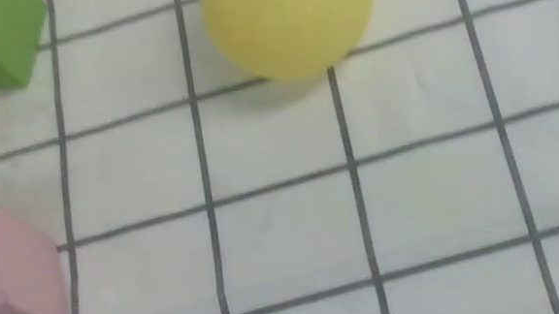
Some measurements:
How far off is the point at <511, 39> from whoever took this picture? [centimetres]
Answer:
I'd say 27.5 cm.
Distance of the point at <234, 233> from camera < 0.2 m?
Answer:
no
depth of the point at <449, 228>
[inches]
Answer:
About 10.1 in.
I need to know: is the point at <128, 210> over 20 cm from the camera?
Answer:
yes
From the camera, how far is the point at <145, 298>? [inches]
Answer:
It's roughly 11.1 in from the lens.
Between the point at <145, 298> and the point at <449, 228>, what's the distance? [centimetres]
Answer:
Estimated: 9.8 cm.
